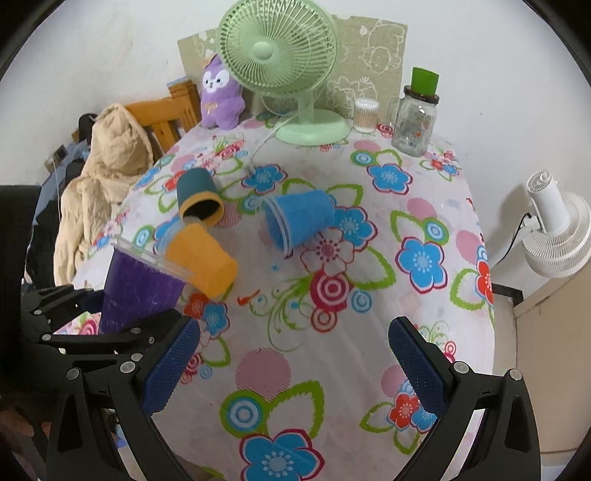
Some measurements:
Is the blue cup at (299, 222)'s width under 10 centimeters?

Yes.

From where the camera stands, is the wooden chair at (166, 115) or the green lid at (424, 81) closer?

The green lid.

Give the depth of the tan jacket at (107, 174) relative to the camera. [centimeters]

Roughly 54.5 centimeters.

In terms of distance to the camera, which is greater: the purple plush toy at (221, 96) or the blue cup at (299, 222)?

The purple plush toy.

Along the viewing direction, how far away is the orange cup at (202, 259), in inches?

Roughly 9.0 inches.

